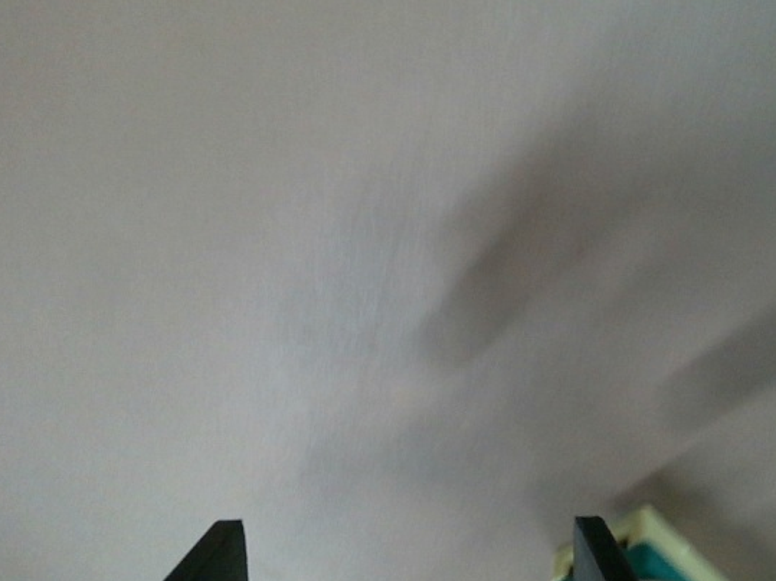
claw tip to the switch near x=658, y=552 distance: 8 cm.
